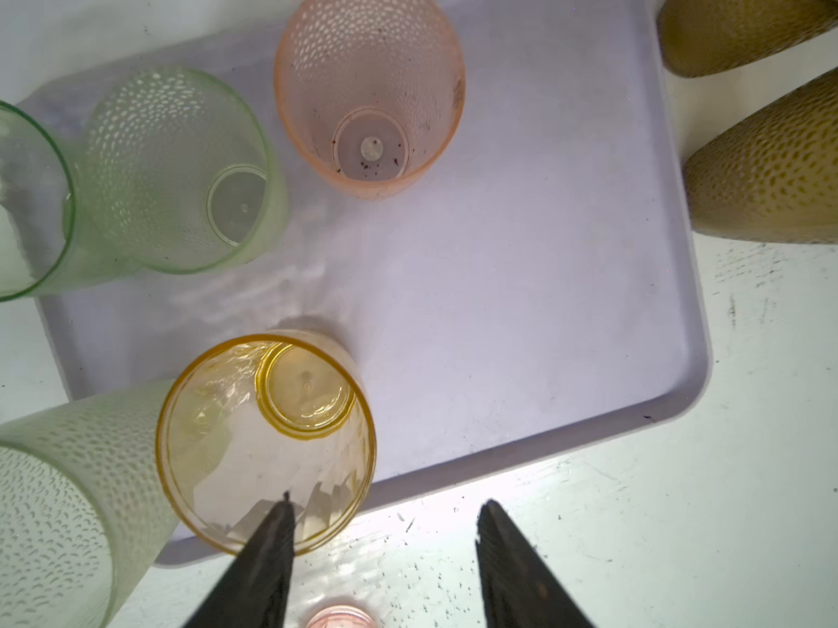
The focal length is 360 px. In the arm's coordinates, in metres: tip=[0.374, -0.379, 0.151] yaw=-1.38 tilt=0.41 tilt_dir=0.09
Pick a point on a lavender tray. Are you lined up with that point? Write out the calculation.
Lavender tray: at (512, 333)
Going straight down, the gripper lands at: (376, 446)
Offset right in the picture: about 0.089 m
Offset up in the picture: about 0.031 m
Picture right, in the arm's axes = (cos(yaw), sin(yaw)) = (cos(-1.38), sin(-1.38)) = (0.190, -0.982)
Picture up, in the arm's axes = (-sin(yaw), cos(yaw)) = (0.982, 0.190)
Move = offset right * picture right + offset up * picture up = 0.089 * (0.190, -0.982) + 0.031 * (0.982, 0.190) = (0.047, -0.082) m
Target = tip + move = (0.374, -0.379) + (0.047, -0.082) = (0.421, -0.461) m
Length of the move = sqrt(0.047^2 + (-0.082)^2) = 0.095 m
Lined up (within 0.02 m)? 0.095 >= 0.02, so no
